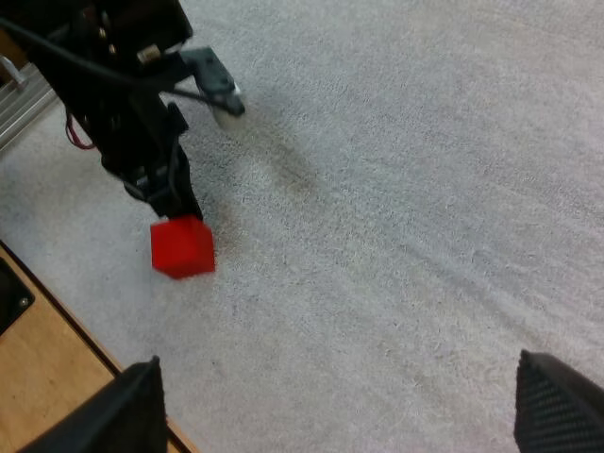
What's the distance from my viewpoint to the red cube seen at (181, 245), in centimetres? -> 46.7 centimetres
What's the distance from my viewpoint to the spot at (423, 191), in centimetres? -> 47.8 centimetres
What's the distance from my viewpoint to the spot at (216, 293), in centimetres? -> 49.0 centimetres
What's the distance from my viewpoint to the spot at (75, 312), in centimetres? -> 53.4 centimetres
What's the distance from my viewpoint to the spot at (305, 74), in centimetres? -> 58.6 centimetres
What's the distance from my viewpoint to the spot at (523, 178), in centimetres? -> 45.7 centimetres
